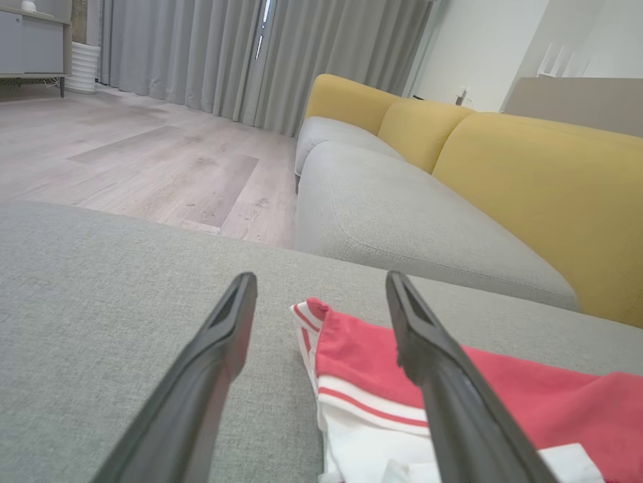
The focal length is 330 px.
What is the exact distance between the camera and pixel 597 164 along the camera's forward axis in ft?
2.535

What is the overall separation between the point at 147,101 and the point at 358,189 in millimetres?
2997

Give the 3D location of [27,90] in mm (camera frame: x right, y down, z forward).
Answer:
(-2009, -1035, 2161)

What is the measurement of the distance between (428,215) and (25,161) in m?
1.479

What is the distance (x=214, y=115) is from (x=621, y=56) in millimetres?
3148

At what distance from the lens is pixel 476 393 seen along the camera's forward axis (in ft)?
0.204

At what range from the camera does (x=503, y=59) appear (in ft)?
5.837

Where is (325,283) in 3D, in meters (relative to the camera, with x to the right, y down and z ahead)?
(0.003, 0.042, 0.325)

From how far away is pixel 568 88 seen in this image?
1.304 m

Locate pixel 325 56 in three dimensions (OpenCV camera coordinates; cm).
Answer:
(3.4, -180.5, 323.8)

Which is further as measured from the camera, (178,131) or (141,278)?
(178,131)

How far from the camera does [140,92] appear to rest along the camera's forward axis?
324.5cm

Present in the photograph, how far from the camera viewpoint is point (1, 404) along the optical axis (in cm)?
14.2

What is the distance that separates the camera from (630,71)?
1319 mm

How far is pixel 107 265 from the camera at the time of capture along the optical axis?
260 millimetres

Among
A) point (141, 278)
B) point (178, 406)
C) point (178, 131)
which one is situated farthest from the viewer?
point (178, 131)

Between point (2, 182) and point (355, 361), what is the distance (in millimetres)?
1394

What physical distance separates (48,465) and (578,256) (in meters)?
0.937

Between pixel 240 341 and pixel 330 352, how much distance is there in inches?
4.31

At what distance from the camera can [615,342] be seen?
1.289ft

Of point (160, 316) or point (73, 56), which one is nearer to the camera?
point (160, 316)

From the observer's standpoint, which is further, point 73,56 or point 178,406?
point 73,56

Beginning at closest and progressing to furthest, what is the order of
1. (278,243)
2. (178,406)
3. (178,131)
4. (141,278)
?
(178,406)
(141,278)
(278,243)
(178,131)
